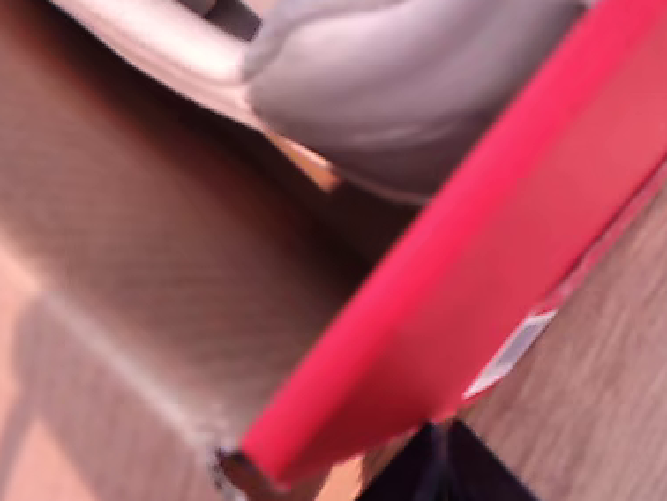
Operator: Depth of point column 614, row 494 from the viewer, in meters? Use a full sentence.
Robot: In camera coordinates, point column 614, row 494 has a depth of 0.171 meters.
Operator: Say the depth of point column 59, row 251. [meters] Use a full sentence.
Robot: From the viewpoint of this photo, point column 59, row 251 is 0.105 meters away.
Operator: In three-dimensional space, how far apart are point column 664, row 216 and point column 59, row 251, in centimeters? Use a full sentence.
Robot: A straight line from point column 664, row 216 to point column 59, row 251 would be 12.5 centimeters long.
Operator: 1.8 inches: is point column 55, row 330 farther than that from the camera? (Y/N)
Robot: Y
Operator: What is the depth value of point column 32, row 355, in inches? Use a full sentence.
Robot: Point column 32, row 355 lies at roughly 4.0 inches from the camera.
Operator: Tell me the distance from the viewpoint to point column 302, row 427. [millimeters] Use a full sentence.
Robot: Looking through the camera, point column 302, row 427 is about 79 millimeters away.
